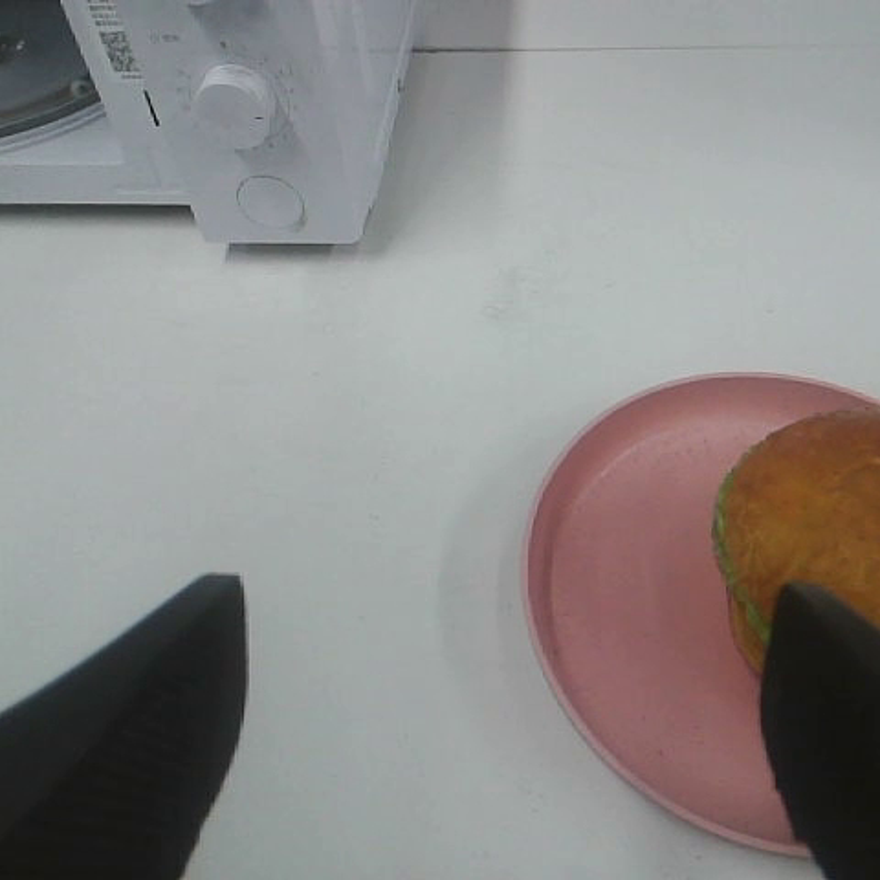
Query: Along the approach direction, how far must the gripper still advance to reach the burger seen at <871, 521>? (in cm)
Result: 14.9 centimetres
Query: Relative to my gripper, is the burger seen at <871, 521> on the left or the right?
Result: Right
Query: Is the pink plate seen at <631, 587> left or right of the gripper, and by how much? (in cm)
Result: 5.3 centimetres right
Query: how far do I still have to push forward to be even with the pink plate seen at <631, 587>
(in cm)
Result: 22.4 centimetres
